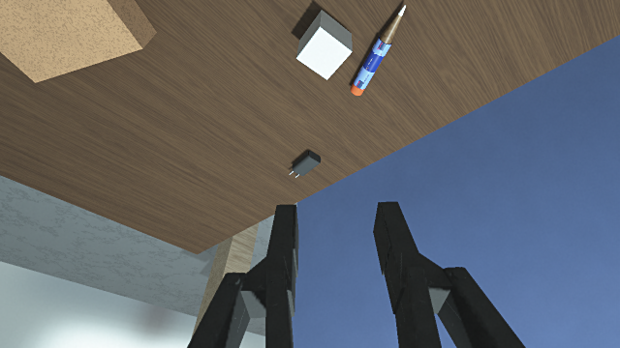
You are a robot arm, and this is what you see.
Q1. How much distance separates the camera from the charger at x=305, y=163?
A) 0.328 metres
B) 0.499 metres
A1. B) 0.499 metres

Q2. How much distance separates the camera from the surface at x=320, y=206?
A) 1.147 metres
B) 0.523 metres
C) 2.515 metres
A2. A) 1.147 metres

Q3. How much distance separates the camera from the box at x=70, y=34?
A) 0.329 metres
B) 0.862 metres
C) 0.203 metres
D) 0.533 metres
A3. A) 0.329 metres

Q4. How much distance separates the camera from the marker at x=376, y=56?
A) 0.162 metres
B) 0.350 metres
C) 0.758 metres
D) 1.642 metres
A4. B) 0.350 metres

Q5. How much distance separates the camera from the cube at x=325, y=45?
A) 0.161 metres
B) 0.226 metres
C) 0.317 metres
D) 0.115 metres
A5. C) 0.317 metres

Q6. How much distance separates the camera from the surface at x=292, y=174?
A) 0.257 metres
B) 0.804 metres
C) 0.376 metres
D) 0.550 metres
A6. D) 0.550 metres

